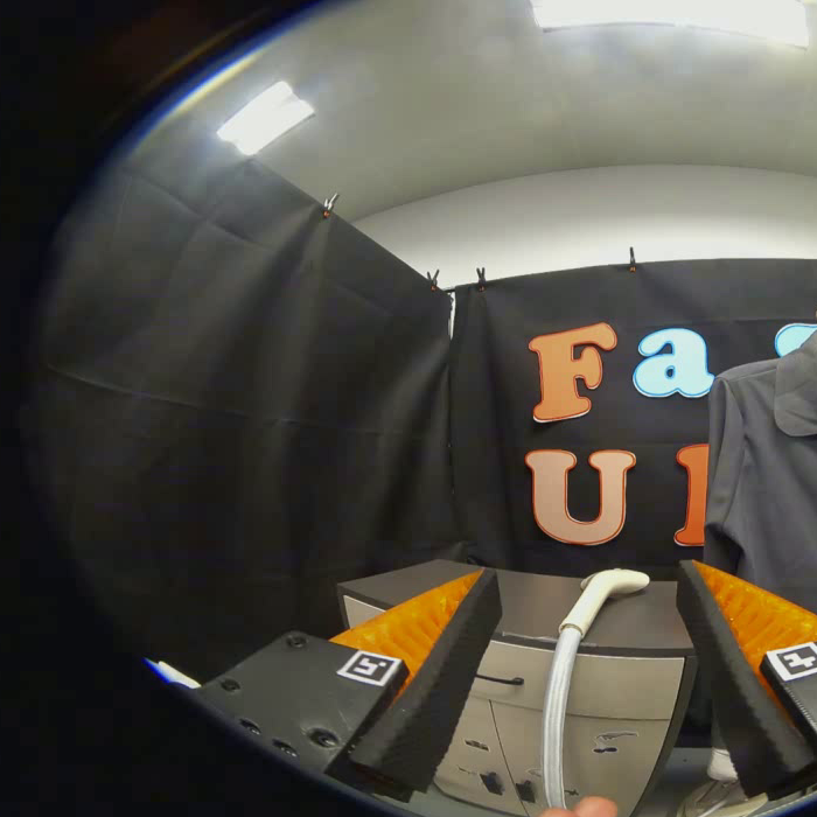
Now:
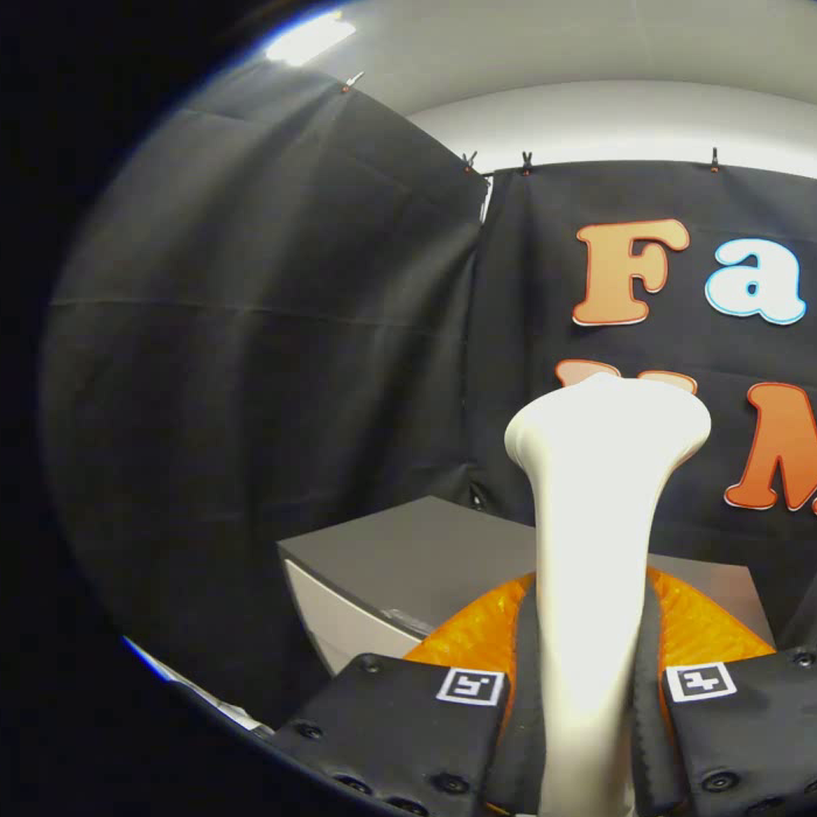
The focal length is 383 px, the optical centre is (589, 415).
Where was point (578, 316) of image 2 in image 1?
[537, 415]
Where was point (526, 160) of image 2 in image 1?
[481, 276]
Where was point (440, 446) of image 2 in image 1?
[439, 527]
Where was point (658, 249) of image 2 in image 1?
[593, 351]
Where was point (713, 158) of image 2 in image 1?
[631, 257]
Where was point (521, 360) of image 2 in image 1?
[496, 455]
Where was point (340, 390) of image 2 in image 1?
[358, 484]
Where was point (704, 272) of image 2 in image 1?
[631, 365]
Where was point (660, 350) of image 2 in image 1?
[604, 434]
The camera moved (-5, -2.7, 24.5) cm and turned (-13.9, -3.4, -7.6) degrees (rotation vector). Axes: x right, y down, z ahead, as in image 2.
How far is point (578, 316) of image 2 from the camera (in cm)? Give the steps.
In image 1: (537, 415)
Lens distortion: too large to triangulate
Estimated depth ≈ 99.9 cm
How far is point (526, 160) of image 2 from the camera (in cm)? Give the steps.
In image 1: (481, 276)
Lens distortion: too large to triangulate
Estimated depth ≈ 105.1 cm
